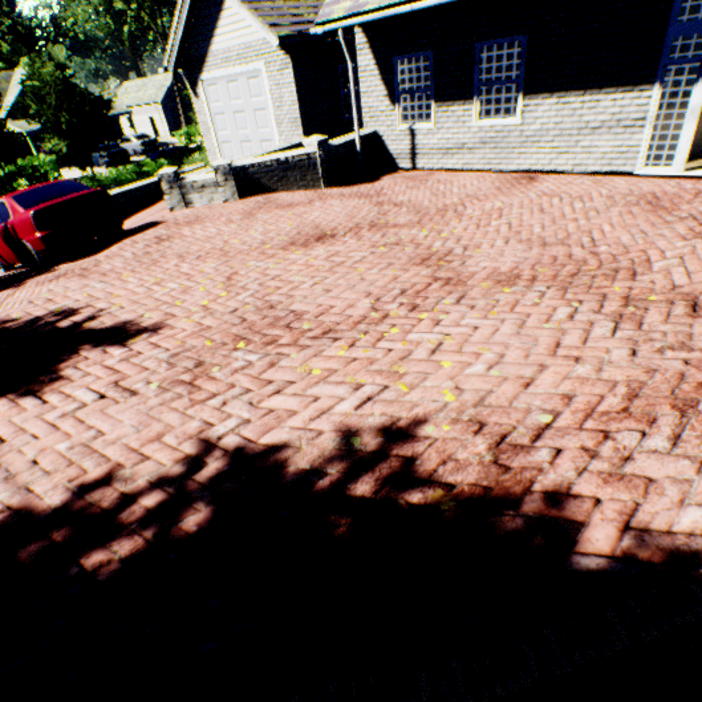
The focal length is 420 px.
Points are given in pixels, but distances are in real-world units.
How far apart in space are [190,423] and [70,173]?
36976 millimetres

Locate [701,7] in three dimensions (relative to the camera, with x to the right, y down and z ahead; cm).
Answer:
(1085, -1071, 1345)

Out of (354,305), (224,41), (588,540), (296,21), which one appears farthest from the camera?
(224,41)

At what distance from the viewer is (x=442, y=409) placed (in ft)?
11.7

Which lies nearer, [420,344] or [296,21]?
[420,344]

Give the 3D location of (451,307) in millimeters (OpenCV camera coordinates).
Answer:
(1145, -512, 4938)

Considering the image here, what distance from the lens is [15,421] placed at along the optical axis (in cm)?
395

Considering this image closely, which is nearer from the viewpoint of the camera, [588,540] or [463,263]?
[588,540]

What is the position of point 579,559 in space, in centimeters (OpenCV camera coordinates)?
(127, 116, 253)

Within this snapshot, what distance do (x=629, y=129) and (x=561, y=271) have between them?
15.9 ft

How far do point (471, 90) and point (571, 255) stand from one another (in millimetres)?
5613

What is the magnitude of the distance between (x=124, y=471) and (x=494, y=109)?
10233 millimetres

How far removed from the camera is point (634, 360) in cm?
393

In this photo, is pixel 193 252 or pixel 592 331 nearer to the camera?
pixel 592 331

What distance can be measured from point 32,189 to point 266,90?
7.45m

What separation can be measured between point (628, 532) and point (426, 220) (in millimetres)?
5998

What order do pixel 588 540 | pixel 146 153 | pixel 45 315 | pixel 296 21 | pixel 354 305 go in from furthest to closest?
1. pixel 146 153
2. pixel 296 21
3. pixel 45 315
4. pixel 354 305
5. pixel 588 540

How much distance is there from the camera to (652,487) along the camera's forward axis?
9.43ft

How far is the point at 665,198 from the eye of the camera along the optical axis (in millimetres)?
7384

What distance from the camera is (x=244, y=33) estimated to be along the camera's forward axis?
11.9 meters

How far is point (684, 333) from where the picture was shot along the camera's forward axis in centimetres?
422

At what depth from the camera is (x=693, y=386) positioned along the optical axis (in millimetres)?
3605

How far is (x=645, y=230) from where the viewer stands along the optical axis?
251 inches
